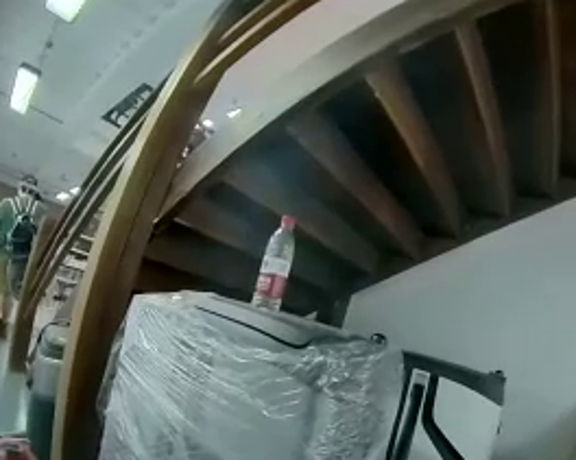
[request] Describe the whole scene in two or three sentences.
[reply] This is an indoor space seen at a tilt, with the underside of a wooden staircase across the upper right and its railing running down the left. Below the stairs is a bulky item wrapped in clear plastic film with a red-capped bottle on top, next to a white wall. On the left, someone with a backpack is in a brighter area with ceiling lights.
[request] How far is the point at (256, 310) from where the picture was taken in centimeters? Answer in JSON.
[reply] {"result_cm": 67}
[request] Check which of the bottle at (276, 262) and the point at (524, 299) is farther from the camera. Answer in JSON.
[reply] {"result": "point at (524, 299)"}
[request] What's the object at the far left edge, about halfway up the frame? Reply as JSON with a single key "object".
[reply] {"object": "person wearing a backpack"}
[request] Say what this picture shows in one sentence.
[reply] A clear plastic bottle with a red cap stands on a plastic-wrapped object beneath a wooden staircase, with a person wearing a backpack off to the left.
